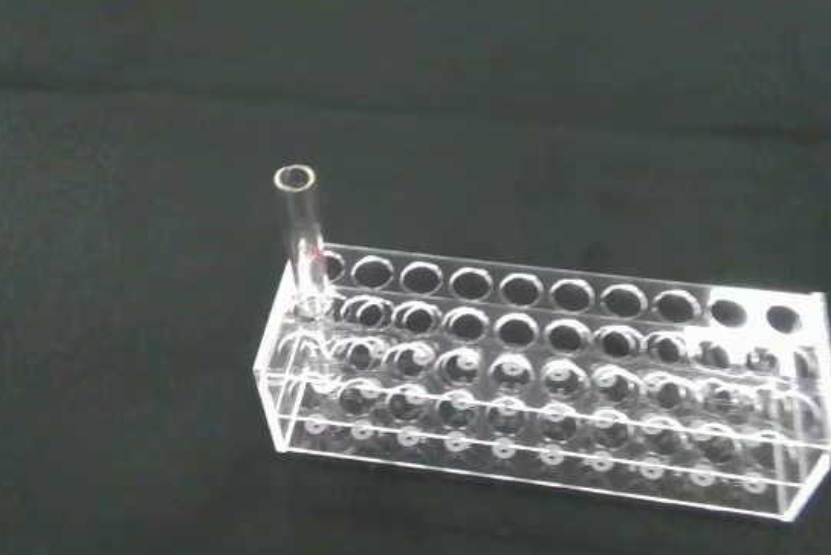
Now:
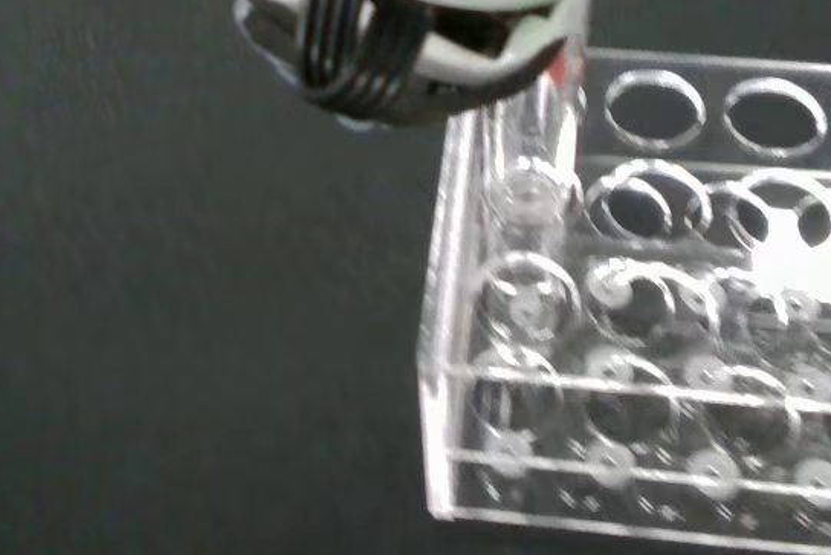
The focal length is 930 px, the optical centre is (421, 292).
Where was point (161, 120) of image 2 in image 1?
[142, 284]
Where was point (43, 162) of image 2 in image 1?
[78, 310]
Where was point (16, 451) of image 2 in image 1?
[68, 460]
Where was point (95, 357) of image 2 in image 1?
[107, 413]
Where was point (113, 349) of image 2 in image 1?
[116, 409]
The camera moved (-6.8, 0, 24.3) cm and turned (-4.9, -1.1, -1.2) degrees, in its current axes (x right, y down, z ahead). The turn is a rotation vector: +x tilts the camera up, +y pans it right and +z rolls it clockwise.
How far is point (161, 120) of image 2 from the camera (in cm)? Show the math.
Match in image 1: (142, 284)
Lens distortion: small
Corrected for the turn = (142, 284) rotated by (4.9, 1.1, 1.2) degrees = (161, 199)
Parallax in y = 199 - 120 = 79 px
Pixels from centre = 199 - 292 = -93 px
Depth = (focal length * move down - pixels from centre * move ahead) / parallax = (930 * 0 - (-93) * 24.3) / 79 = (0 - (-2259.9)) / 79 = 2259.9 / 79 = 28.6 cm
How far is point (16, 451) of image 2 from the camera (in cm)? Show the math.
Match in image 1: (68, 460)
Lens distortion: small
Corrected for the turn = (68, 460) rotated by (4.9, 1.1, 1.2) degrees = (90, 371)
Parallax in y = 371 - 451 = -80 px
Pixels from centre = 371 - 292 = 79 px
Depth = (focal length * move down - pixels from centre * move ahead) / parallax = (930 * 0 - 79 * 24.3) / (-80) = (0 - 1919.7) / (-80) = -1919.7 / (-80) = 24.0 cm
